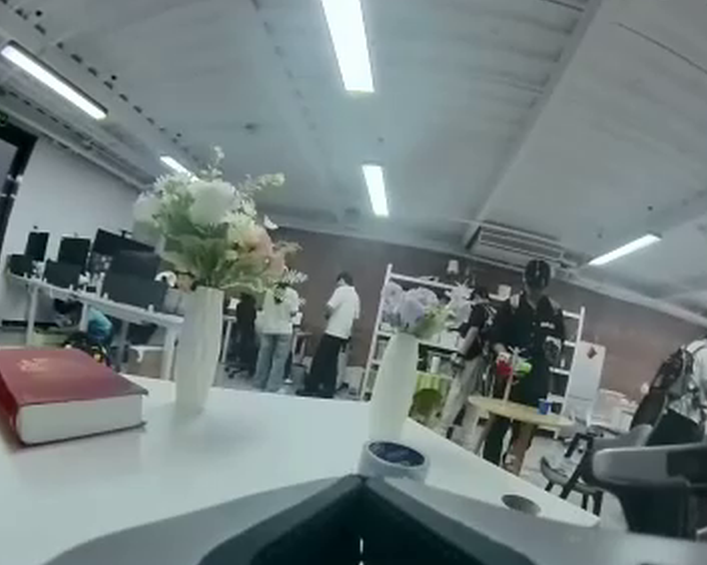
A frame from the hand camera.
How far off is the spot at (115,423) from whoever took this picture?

It's roughly 0.30 meters from the lens.

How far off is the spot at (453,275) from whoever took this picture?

It's roughly 4.50 meters from the lens.

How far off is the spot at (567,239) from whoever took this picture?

It's roughly 3.91 meters from the lens.

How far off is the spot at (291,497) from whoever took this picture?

It's roughly 0.08 meters from the lens.

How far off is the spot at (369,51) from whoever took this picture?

It's roughly 1.58 meters from the lens.

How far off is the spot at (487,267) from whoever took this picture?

It's roughly 4.55 meters from the lens.

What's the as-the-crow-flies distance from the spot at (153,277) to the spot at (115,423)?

My estimate is 2.43 meters.

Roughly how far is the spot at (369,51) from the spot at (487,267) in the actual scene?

That's roughly 3.74 meters.

